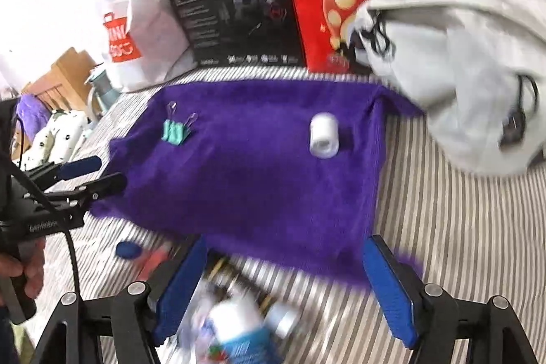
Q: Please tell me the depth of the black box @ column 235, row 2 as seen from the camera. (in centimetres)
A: About 30.2 centimetres from the camera.
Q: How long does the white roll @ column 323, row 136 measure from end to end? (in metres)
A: 0.048 metres end to end.
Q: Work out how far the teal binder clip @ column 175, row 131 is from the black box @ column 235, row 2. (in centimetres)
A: Around 20.6 centimetres, point to point.
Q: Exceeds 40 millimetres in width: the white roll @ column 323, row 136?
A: no
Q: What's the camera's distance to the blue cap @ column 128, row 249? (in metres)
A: Depth: 0.214 metres.
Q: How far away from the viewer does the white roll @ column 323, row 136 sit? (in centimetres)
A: Somewhere near 24.2 centimetres.
